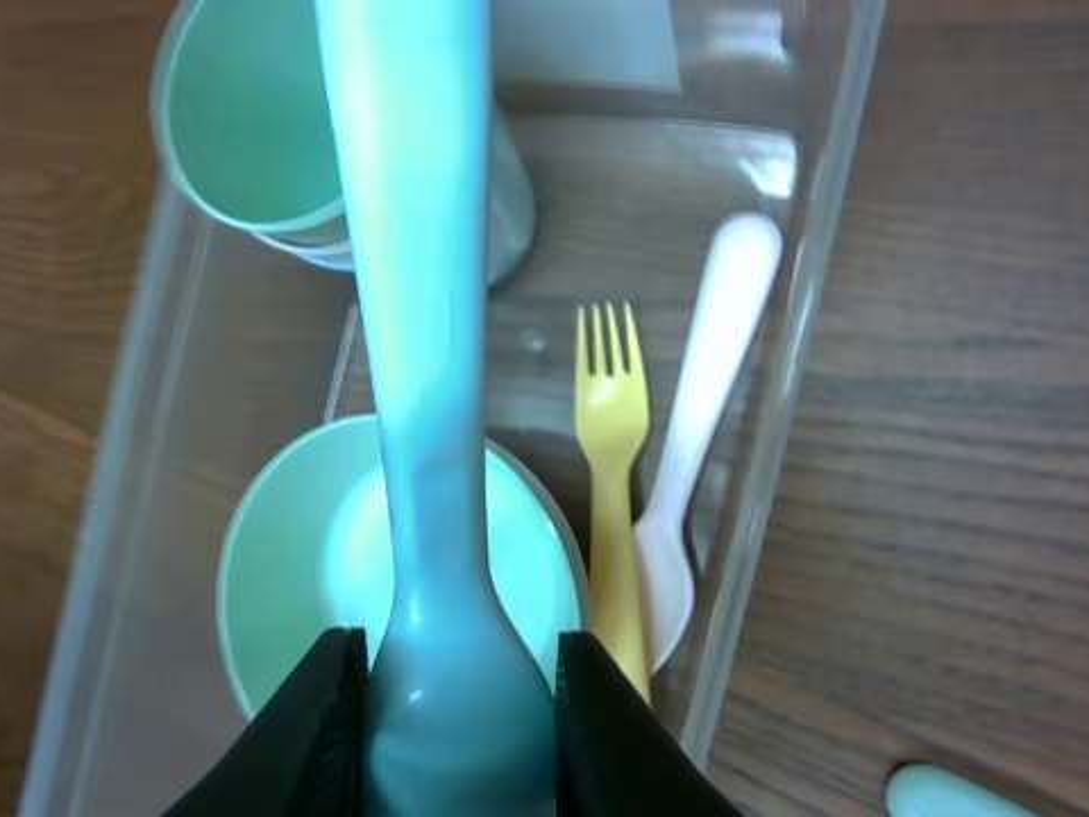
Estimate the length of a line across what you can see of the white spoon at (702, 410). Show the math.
Actual size ≈ 14.5 cm
Opposite edges: (648, 633), (751, 215)
Size in the image = sqrt((751 - 648)^2 + (633 - 215)^2) = 431 px
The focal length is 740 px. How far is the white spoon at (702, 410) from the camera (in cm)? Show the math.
Depth = focal length * actual size / size in the image = 740 * 14.5 / 431 = 24.9 cm
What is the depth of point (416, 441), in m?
0.081
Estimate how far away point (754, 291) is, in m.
0.239
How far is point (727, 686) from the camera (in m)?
0.241
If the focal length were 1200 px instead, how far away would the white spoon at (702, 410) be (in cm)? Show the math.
Depth = focal length * actual size / size in the image = 1200 * 14.5 / 431 = 40.4 cm
